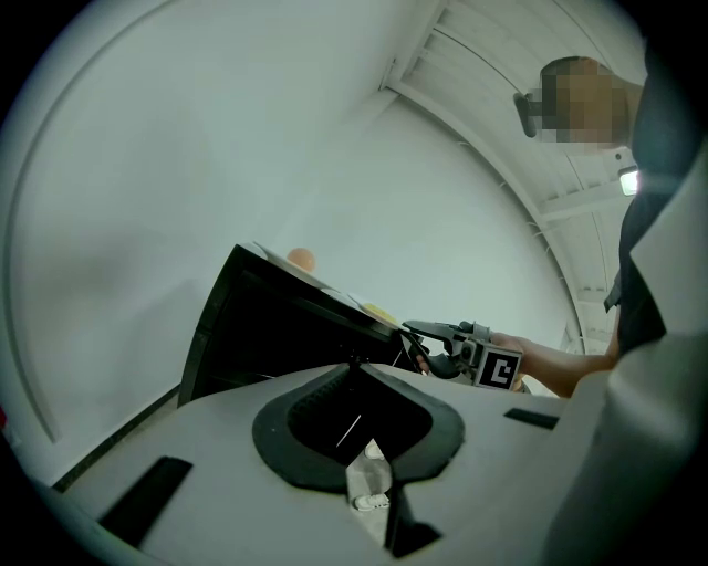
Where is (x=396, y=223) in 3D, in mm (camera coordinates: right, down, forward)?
(263, -363, 1007)

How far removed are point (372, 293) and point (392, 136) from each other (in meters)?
1.170

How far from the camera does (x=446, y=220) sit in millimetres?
1085

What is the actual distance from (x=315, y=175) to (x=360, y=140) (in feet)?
1.403

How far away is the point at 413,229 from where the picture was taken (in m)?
1.030

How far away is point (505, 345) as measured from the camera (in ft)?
0.622

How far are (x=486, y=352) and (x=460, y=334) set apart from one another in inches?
2.90

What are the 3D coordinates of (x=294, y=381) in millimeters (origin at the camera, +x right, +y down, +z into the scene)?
(-33, 55, 80)

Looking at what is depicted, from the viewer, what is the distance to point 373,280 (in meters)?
0.988

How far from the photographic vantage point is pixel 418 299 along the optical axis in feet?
3.451

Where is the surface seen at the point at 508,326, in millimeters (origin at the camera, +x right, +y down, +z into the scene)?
(1496, 445, 1260)

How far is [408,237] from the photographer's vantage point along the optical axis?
3.362 feet

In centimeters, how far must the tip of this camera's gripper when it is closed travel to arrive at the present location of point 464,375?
18.4

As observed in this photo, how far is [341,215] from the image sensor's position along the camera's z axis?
936 mm

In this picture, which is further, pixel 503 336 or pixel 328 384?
pixel 503 336

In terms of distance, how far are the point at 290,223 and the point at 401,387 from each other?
0.962 m

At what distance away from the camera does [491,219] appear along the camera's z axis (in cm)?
118.6

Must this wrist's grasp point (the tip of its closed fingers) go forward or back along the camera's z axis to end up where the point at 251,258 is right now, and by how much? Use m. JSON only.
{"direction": "forward", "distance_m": 0.073}

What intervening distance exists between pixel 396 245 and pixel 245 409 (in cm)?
104.2

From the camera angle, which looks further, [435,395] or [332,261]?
[332,261]

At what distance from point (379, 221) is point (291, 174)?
23.16 inches

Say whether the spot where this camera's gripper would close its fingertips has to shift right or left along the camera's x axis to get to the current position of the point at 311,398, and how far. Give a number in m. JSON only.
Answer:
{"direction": "left", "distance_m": 0.029}

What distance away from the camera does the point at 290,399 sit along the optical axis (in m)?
0.063

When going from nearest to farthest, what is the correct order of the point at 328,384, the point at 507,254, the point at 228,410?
the point at 228,410 → the point at 328,384 → the point at 507,254

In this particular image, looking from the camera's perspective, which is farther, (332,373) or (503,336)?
(503,336)

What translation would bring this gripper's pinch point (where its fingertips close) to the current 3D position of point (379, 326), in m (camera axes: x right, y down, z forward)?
(0.044, 0.040, 0.223)

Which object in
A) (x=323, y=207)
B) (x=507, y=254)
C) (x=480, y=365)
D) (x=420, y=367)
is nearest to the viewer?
(x=480, y=365)
